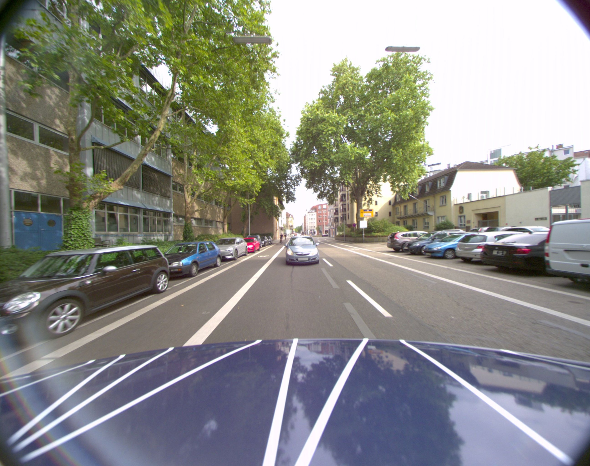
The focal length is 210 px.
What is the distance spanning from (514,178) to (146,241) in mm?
48647

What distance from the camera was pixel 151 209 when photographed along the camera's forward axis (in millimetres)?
18096

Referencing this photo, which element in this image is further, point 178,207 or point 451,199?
point 451,199

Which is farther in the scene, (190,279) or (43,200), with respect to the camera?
(43,200)

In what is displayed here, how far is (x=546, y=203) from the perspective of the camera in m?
19.8

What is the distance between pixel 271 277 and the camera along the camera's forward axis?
8109 millimetres

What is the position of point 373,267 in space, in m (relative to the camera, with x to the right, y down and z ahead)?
(3.61, 1.51, 9.70)

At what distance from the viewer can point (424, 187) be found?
3885 centimetres

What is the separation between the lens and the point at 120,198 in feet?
50.5

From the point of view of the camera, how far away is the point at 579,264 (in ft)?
17.2

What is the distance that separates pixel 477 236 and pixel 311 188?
33.2 meters

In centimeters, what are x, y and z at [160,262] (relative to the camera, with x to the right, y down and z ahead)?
(-415, 82, 635)

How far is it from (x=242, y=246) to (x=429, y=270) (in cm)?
1154

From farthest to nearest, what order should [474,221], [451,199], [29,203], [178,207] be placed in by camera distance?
1. [451,199]
2. [474,221]
3. [178,207]
4. [29,203]

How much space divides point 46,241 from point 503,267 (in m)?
21.4

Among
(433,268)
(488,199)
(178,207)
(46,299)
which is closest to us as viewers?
(46,299)

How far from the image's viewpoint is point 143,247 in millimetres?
14154

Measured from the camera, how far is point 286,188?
4062cm

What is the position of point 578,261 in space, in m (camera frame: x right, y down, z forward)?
(7.20, 0.66, 5.29)

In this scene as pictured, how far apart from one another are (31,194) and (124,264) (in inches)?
446

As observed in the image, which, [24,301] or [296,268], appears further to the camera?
[296,268]

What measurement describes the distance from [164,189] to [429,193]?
39.6 metres

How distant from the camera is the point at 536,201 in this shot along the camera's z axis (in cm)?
2061
